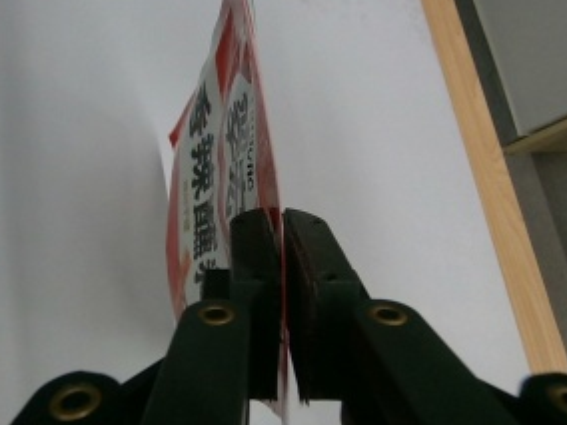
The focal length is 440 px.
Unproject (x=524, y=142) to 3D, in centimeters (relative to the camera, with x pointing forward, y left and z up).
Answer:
(147.9, -76.6, 22.4)

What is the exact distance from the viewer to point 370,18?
1.523 feet

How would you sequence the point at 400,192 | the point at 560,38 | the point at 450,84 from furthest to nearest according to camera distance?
1. the point at 560,38
2. the point at 450,84
3. the point at 400,192

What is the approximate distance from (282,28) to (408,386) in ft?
1.305

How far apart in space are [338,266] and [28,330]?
236mm

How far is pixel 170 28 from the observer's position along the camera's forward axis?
34.8 centimetres

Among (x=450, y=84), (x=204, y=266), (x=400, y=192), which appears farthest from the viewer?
(x=450, y=84)

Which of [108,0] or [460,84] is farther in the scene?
[460,84]

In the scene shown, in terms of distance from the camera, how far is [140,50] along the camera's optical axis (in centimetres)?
33.0

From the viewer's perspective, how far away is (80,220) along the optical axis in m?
0.275

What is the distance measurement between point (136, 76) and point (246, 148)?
24.8 centimetres

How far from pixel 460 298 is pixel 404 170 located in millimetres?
127

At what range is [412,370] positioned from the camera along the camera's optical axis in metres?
0.059

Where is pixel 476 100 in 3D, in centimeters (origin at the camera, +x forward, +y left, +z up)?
(53.8, -22.5, 13.2)

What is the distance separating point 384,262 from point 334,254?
30.8cm

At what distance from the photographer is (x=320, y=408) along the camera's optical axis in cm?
31.9

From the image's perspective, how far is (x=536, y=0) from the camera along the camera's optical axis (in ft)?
4.511

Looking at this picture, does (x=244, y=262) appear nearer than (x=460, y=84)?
Yes

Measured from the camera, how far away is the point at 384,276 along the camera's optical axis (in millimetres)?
379

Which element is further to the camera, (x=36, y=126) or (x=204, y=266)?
(x=36, y=126)

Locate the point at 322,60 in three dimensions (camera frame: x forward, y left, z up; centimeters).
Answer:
(41.6, -3.5, 14.3)

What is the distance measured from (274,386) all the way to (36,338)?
22.4 centimetres

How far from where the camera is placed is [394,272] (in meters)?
0.385
